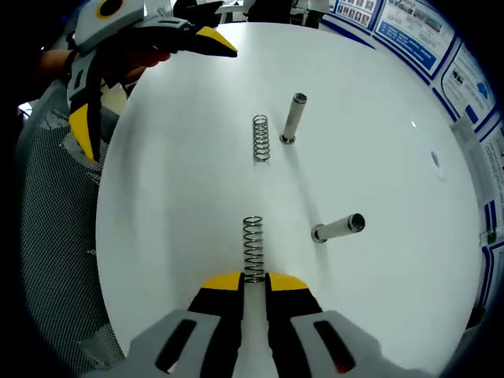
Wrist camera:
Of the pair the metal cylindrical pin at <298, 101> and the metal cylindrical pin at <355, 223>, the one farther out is the metal cylindrical pin at <298, 101>.
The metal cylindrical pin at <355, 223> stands 2.3 inches high.
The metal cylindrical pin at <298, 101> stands 2.2 inches high.
